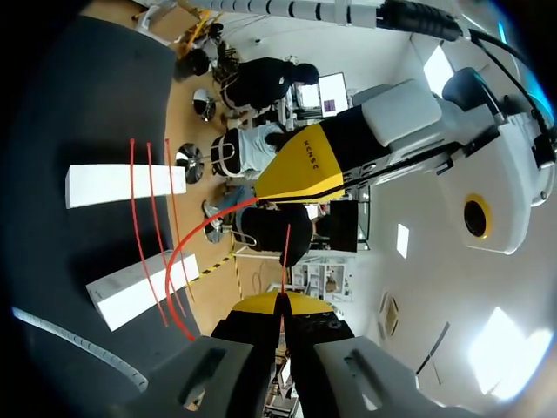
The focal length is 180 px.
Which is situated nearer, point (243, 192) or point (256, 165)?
point (256, 165)

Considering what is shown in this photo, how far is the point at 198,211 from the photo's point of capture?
160.7 centimetres

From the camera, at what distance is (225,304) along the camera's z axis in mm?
1918

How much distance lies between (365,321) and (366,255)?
214.3cm

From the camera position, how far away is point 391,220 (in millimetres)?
3803

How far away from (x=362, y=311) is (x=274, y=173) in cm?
566.7

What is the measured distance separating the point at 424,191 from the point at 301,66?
242.1 centimetres

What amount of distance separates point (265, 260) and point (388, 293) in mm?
3004

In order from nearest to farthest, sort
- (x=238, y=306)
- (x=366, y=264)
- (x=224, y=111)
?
(x=238, y=306)
(x=224, y=111)
(x=366, y=264)

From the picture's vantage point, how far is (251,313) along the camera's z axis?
73mm

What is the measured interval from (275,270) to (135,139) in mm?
3623

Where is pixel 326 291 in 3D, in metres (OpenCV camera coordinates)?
(1.146, 2.060, 4.428)

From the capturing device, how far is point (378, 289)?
423.6 centimetres

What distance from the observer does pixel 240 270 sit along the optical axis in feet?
7.614

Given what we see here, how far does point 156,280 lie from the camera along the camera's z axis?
0.286 meters

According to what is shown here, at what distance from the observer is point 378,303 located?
4160mm

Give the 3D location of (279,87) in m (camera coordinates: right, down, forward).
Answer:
(-0.026, -0.963, 1.174)

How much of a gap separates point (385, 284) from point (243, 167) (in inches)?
173.23

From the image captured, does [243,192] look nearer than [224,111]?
Yes

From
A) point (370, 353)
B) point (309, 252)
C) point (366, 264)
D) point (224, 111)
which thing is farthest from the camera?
point (309, 252)

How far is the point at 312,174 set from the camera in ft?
0.248

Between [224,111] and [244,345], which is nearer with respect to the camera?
[244,345]

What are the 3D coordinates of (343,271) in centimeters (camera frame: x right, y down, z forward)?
(153.3, 148.7, 434.5)
